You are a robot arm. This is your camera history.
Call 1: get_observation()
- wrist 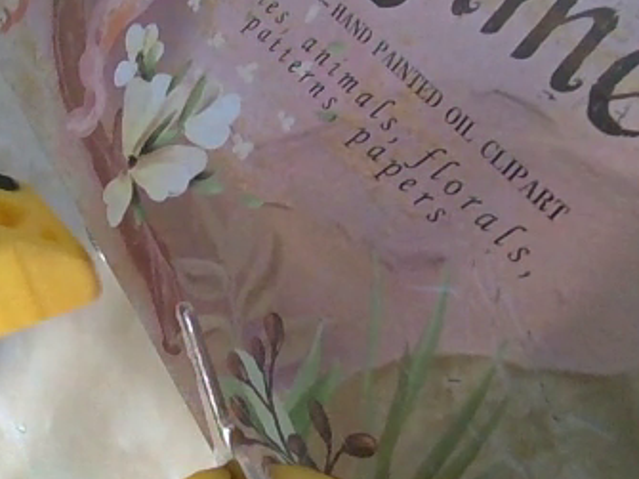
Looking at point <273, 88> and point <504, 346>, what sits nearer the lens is point <504, 346>.
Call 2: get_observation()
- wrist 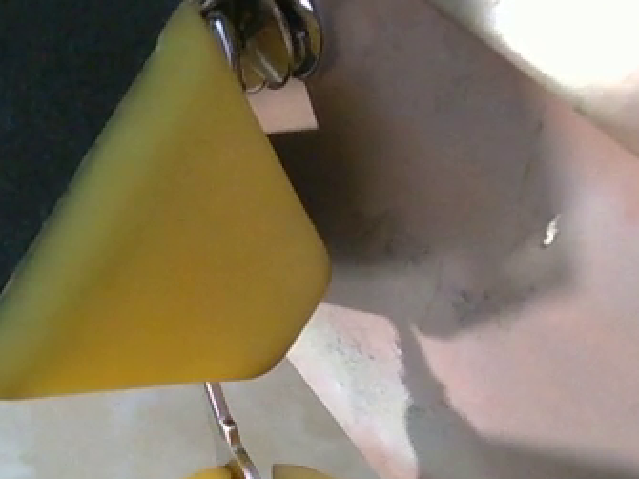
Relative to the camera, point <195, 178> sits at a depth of 6.2 centimeters.
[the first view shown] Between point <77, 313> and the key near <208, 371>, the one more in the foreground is the key near <208, 371>.
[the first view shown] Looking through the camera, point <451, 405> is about 8.8 centimeters away.
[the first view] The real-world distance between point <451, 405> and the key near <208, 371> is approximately 3.9 centimeters.
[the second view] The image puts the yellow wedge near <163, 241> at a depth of 6.3 centimeters.
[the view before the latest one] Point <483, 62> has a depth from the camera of 9.3 centimeters.
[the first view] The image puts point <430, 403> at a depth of 9.0 centimeters.
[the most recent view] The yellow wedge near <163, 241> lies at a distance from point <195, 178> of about 0.6 centimeters.
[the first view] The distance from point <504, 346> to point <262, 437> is 3.7 centimeters.
